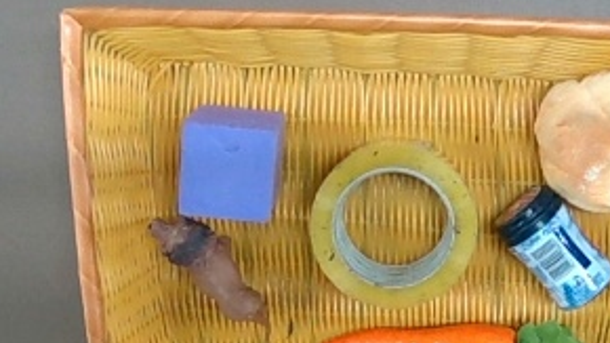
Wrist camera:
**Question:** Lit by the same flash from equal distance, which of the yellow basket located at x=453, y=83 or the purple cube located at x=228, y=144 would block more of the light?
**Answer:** the yellow basket

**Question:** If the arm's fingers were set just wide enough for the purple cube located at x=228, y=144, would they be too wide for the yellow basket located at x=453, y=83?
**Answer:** no

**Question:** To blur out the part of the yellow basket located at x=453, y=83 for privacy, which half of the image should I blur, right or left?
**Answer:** right

